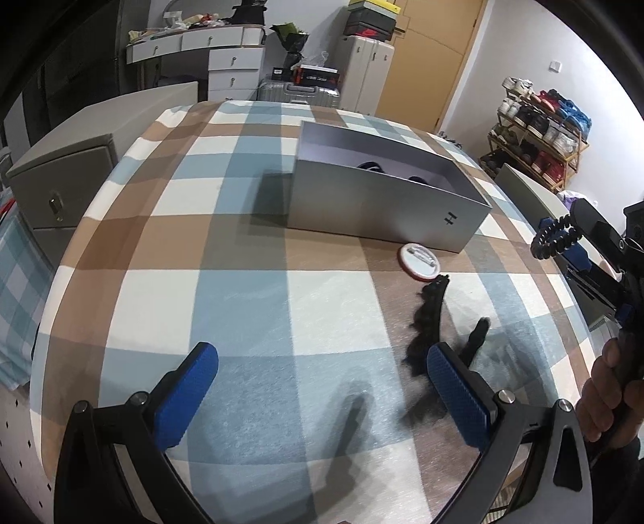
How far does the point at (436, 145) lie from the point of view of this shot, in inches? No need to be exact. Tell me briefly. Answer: The estimated depth of the point at (436, 145) from the camera is 19 inches.
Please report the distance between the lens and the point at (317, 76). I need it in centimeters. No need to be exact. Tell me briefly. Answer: In this image, the depth of the point at (317, 76) is roughly 105 centimeters.
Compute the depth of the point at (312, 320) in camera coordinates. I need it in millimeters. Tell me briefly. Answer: Relative to the camera, the point at (312, 320) sits at a depth of 154 millimeters.
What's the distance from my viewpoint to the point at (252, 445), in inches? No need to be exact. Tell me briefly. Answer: Relative to the camera, the point at (252, 445) sits at a depth of 4 inches.
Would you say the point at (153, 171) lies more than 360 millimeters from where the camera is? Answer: no
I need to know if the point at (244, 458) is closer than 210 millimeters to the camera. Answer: yes
